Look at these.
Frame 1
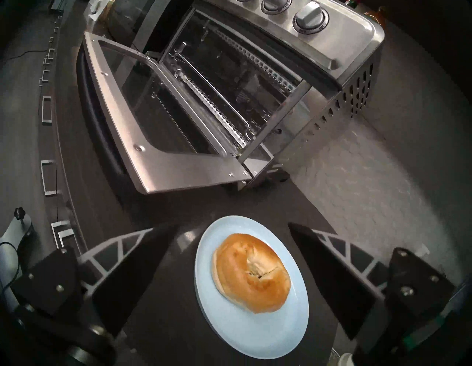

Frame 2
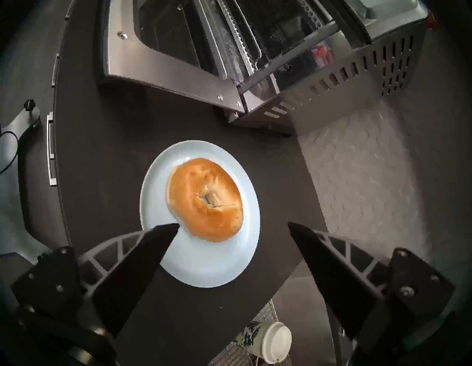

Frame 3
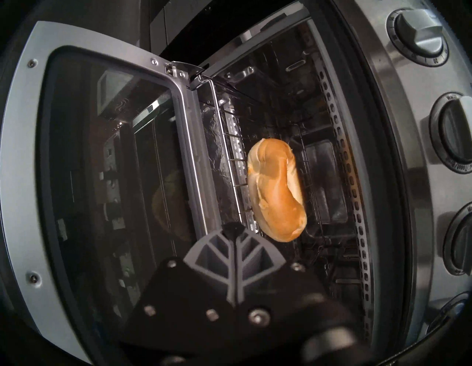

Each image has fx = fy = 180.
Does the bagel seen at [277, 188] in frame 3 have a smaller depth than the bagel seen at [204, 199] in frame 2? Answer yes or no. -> Yes
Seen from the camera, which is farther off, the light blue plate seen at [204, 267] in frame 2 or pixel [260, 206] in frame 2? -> Pixel [260, 206] in frame 2
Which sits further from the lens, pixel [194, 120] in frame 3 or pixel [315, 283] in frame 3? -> Pixel [194, 120] in frame 3
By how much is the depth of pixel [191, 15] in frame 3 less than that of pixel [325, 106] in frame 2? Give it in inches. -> 5.9 inches
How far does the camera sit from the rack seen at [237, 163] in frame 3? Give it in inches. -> 10.9 inches
